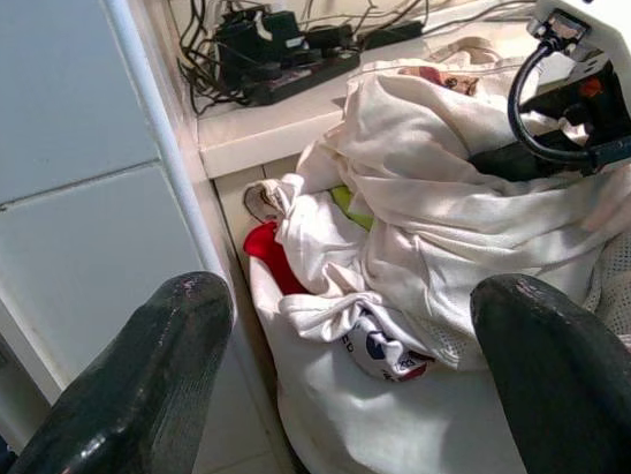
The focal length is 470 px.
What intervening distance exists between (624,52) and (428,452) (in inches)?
9.11

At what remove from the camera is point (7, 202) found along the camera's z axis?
0.863 ft

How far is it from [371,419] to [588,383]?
9.29 inches

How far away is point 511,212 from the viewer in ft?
0.851

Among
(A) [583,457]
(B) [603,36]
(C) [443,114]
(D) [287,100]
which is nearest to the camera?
(A) [583,457]

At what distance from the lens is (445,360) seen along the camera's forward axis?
24.9 centimetres

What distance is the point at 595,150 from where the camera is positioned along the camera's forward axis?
0.242 metres

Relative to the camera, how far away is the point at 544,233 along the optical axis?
260mm

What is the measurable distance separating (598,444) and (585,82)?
0.800ft

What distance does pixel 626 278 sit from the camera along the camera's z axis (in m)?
0.247

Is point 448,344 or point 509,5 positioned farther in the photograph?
point 509,5

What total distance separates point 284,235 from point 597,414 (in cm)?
28.4

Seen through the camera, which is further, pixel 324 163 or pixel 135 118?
pixel 324 163

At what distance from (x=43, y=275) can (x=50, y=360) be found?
63 mm

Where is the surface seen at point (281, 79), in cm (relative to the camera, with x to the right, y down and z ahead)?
(-5.1, -23.9, 71.9)

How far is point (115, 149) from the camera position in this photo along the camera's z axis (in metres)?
0.265

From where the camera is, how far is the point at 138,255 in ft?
0.966

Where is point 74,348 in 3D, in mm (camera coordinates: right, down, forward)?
(-160, 74, 308)

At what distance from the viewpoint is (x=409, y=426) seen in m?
0.276

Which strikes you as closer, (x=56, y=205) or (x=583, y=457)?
(x=583, y=457)

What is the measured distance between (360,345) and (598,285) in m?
0.135

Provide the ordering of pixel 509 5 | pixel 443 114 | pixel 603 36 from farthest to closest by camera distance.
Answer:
1. pixel 509 5
2. pixel 443 114
3. pixel 603 36

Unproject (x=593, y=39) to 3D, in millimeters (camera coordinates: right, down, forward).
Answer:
(135, -96, 231)
